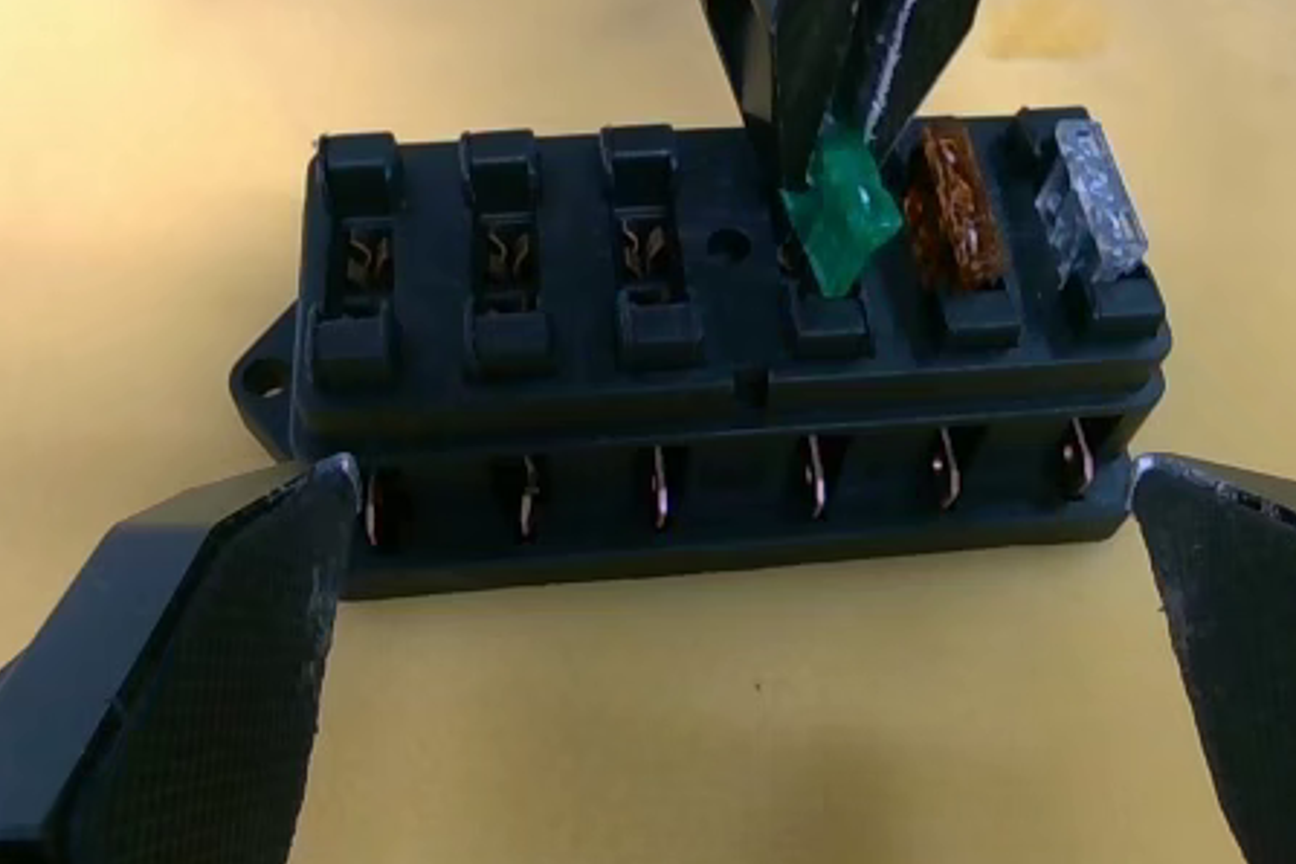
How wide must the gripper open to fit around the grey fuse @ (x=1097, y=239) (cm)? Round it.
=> 1 cm
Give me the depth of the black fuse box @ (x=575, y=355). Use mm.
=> It's about 126 mm away.
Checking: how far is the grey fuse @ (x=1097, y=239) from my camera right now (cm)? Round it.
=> It's 13 cm away.
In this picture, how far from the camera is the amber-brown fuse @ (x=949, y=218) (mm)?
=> Somewhere near 129 mm.
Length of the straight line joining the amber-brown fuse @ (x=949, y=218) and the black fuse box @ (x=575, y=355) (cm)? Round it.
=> I'd say 5 cm.
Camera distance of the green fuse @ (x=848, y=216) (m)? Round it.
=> Somewhere near 0.12 m.
